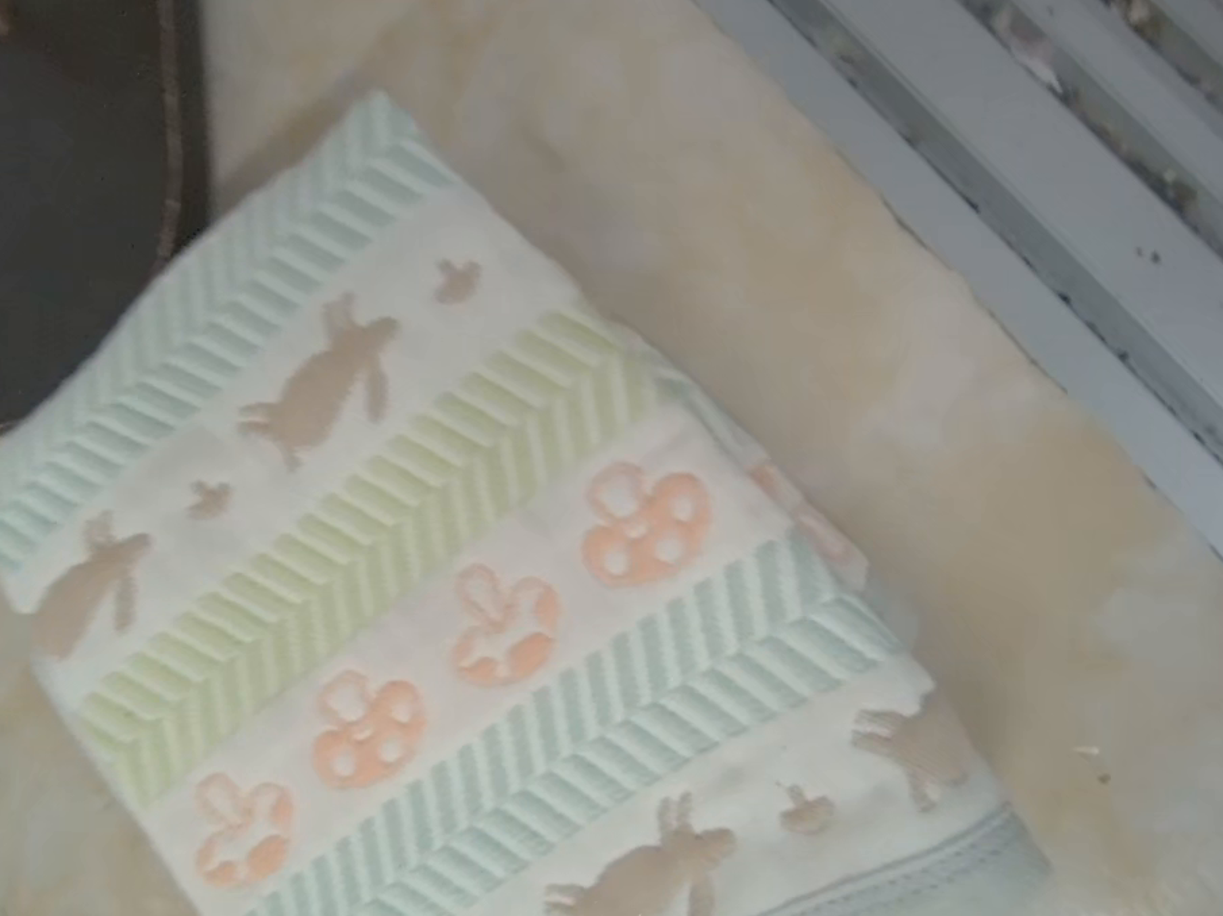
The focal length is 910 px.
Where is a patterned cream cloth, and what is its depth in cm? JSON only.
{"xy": [492, 693], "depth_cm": 19.4}
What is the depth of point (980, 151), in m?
0.207
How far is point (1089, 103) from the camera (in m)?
0.205
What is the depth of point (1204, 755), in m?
0.193
